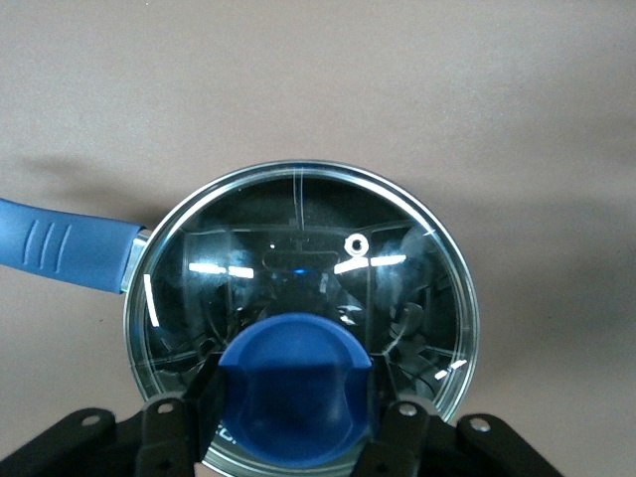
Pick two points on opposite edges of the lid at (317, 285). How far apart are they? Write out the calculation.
True size ≈ 15.9 cm
Endpoints: (135, 273), (474, 296)
Size in the image = √((474 - 135)² + (296 - 273)²) = 340 px
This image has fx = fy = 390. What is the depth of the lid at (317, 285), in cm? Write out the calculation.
Distance from the camera = focal length · true size / size in the image = 390 · 15.9 / 340 = 18.2 cm
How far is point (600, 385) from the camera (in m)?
0.290
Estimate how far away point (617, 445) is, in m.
0.300
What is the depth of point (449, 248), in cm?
17.9
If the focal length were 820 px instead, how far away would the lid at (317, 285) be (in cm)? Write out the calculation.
Distance from the camera = focal length · true size / size in the image = 820 · 15.9 / 340 = 38.3 cm
